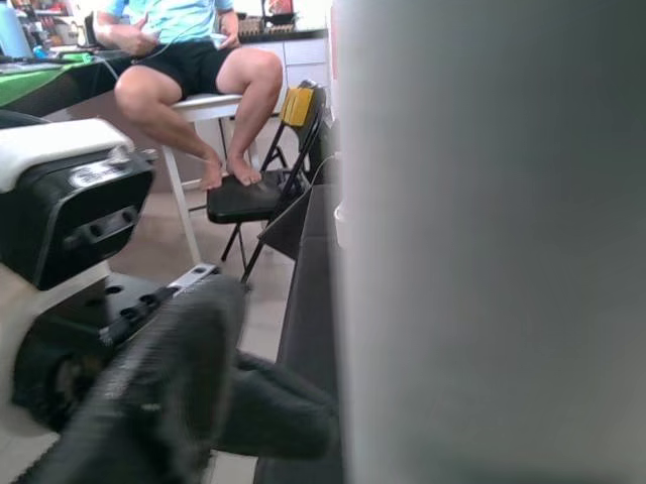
Prompt: Distance of point (85, 271) from the lens? Report lengths in cm.
Response: It's roughly 13.8 cm from the lens.

Prompt: Am I right that point (117, 171) is closer to the camera than point (205, 322), or not? Reply YES or NO.
Response: NO

Prompt: what depth is point (477, 88) at
Report lengths in cm.
Response: About 6.6 cm from the camera.

Prompt: Measured from the camera, is point (513, 340) farther than point (189, 312)? Reply YES or NO.
Response: NO

